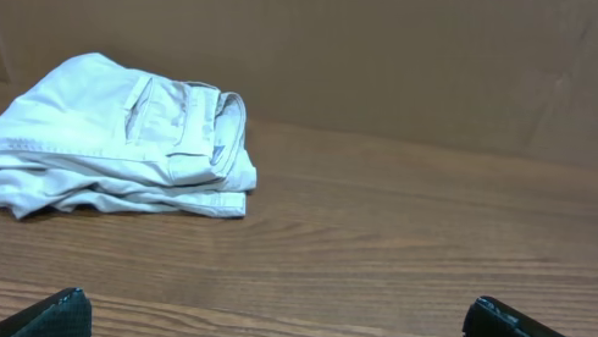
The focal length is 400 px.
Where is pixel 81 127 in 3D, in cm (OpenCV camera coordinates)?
(-24.3, -4.6, 42.9)

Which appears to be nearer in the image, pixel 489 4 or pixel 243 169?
pixel 243 169

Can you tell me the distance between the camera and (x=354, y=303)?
1.059ft

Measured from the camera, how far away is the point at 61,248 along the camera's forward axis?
0.319 m

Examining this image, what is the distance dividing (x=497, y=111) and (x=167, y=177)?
1.609 feet

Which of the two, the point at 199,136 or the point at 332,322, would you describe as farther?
the point at 199,136

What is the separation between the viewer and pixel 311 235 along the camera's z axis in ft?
1.284

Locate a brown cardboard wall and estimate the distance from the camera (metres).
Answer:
[377,36], 0.545 metres

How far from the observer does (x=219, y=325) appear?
28.2cm

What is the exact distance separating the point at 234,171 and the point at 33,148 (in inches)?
7.58

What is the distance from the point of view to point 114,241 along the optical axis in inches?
13.24

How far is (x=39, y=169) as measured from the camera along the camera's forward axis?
0.355 metres

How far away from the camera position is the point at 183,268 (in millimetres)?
323

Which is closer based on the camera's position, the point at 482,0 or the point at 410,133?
the point at 482,0

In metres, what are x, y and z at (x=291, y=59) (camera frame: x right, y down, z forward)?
(-0.012, -0.154, 0.562)

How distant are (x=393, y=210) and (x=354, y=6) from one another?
10.68 inches

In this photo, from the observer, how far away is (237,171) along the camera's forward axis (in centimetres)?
42.8

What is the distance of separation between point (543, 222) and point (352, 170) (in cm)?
23.4
